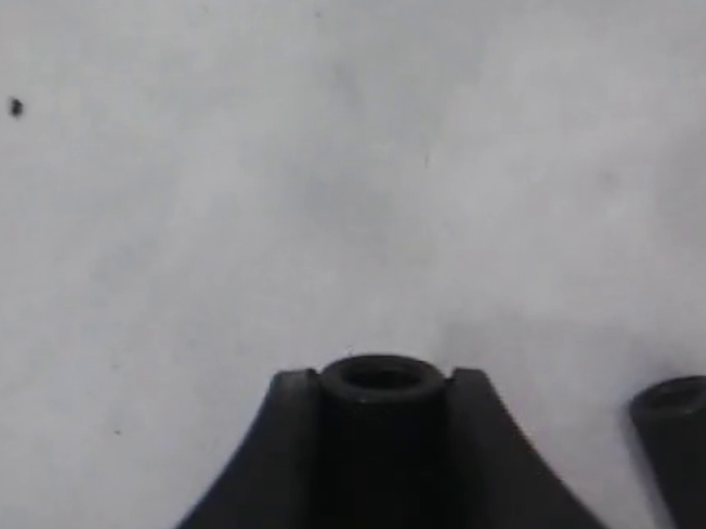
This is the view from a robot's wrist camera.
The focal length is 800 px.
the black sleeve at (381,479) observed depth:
0.103 m.
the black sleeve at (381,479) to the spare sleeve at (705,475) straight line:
0.063 m.
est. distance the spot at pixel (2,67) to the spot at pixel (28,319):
0.048 m.
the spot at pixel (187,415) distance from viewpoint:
0.159 m.
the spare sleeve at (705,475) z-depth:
0.135 m.
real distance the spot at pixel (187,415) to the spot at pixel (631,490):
0.084 m.
